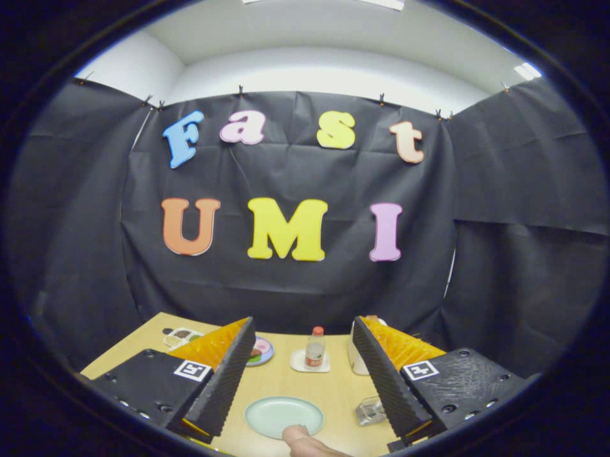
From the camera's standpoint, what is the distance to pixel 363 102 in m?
0.91

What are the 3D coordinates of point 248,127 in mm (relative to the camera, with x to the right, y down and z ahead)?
(-282, -573, 869)

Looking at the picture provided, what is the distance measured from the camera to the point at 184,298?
83.1cm

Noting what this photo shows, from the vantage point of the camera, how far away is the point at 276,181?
0.87 meters

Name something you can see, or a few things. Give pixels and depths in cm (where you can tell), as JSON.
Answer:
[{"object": "white container", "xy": [356, 358]}, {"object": "wooden bench", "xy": [339, 387]}, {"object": "white coaster", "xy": [298, 362], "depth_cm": 56.2}, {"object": "pale green plate", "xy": [276, 412]}, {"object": "tray", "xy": [182, 336], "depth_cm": 59.1}]

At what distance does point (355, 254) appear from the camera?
2.886 ft

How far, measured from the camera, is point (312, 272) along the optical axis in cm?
87.7

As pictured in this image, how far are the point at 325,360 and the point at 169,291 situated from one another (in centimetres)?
81.5

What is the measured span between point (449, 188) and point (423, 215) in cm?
25.2

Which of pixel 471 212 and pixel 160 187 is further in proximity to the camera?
pixel 160 187

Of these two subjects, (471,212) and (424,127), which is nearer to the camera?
(471,212)

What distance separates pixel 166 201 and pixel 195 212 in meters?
0.19

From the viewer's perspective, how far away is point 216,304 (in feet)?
2.77

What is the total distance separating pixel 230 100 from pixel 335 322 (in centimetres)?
145.0

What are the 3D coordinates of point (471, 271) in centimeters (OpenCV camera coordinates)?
(79.8, 22.9, 71.0)

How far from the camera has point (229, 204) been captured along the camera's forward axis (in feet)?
2.83

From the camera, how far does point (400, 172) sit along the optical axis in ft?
2.96
